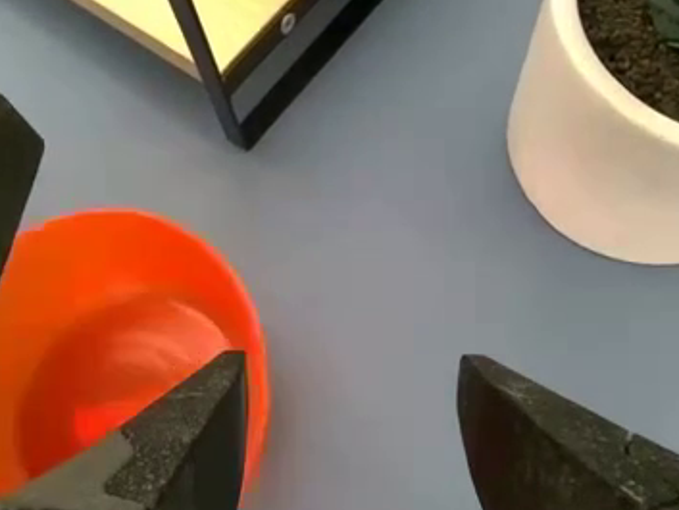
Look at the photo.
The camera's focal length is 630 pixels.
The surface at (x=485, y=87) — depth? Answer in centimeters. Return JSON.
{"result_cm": 25.5}
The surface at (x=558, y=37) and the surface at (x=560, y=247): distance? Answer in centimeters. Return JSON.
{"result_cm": 7.9}
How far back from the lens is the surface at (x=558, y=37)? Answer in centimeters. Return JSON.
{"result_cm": 17.6}
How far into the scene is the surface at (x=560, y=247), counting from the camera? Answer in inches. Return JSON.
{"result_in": 9.0}
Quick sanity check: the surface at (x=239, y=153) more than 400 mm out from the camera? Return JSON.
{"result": false}
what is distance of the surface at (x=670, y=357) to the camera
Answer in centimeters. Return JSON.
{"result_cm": 21.2}
